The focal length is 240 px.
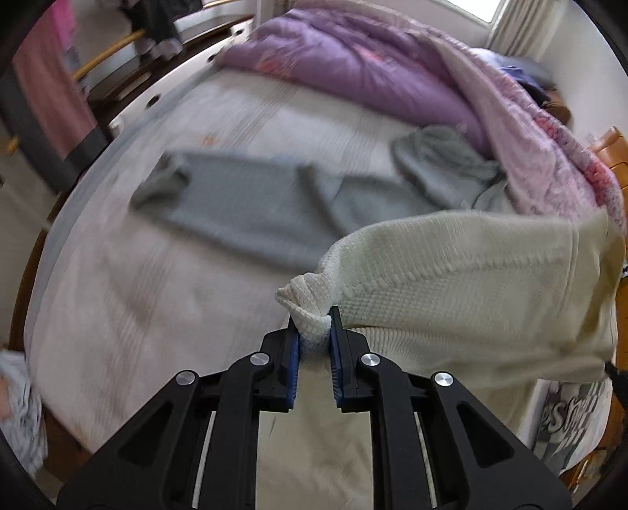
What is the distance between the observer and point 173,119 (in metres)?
0.359

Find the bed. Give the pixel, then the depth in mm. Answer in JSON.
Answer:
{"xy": [157, 275], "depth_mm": 259}

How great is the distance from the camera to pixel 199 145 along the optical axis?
0.341 metres

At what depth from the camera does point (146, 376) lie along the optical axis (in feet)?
0.697

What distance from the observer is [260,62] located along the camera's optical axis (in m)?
0.436

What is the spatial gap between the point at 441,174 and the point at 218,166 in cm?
38.2

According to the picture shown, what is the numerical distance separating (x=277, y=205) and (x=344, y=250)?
21.0 centimetres

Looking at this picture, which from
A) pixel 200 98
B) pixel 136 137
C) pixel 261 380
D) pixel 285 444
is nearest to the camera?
pixel 261 380

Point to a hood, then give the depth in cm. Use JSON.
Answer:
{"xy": [443, 165], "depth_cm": 39.5}

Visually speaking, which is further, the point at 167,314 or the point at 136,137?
the point at 136,137

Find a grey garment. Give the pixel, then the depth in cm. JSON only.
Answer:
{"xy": [243, 204], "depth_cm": 30.7}

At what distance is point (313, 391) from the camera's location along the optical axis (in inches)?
9.16

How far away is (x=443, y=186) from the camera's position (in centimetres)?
36.4

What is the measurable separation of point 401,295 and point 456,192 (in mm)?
342

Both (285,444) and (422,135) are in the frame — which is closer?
(285,444)

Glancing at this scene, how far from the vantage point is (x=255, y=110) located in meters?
0.394

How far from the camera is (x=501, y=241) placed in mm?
123

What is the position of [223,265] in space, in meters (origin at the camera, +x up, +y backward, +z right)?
(-0.017, -0.279, -0.110)

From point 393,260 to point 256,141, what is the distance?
0.330 m

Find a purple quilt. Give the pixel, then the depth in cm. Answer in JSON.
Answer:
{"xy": [352, 66], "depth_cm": 41.9}

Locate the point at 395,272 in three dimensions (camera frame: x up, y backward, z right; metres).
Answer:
(-0.012, -0.127, 0.045)

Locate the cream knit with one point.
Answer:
[470,283]
